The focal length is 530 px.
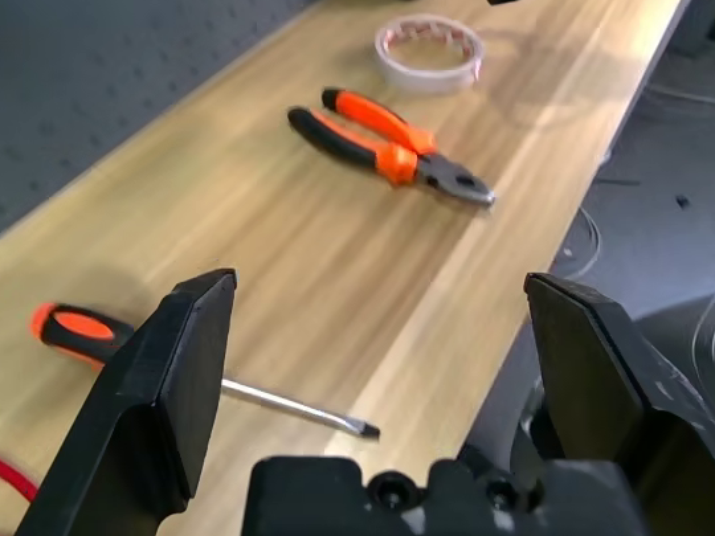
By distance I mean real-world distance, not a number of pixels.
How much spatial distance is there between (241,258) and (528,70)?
11.41 inches

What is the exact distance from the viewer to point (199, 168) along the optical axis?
0.346 meters

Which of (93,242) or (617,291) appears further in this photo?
(617,291)

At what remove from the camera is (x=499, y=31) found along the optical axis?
46.5 centimetres

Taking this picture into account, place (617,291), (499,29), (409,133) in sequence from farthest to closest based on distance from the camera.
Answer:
1. (617,291)
2. (499,29)
3. (409,133)

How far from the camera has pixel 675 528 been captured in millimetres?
75

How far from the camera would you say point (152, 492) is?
0.086 meters

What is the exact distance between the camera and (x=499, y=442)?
83.9 cm

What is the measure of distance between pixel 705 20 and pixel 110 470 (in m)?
1.865

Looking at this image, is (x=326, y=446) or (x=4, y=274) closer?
(x=326, y=446)

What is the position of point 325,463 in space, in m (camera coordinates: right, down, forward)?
(-0.004, 0.023, 0.061)

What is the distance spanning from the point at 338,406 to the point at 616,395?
0.181 m

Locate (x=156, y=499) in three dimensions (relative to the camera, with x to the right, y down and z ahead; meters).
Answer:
(-0.034, 0.039, 0.087)

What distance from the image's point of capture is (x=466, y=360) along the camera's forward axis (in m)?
0.268

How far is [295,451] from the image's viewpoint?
238 mm

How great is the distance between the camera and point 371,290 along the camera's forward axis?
0.292m

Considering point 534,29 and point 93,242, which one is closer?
point 93,242

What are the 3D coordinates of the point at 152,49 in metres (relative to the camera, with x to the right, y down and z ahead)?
(-0.138, -0.148, 0.342)

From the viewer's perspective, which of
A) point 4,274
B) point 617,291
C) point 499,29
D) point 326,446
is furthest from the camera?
point 617,291

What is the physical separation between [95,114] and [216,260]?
0.426ft

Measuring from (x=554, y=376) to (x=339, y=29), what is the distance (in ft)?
1.381

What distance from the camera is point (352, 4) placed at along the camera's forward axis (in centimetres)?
48.2

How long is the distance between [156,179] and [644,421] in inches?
12.78
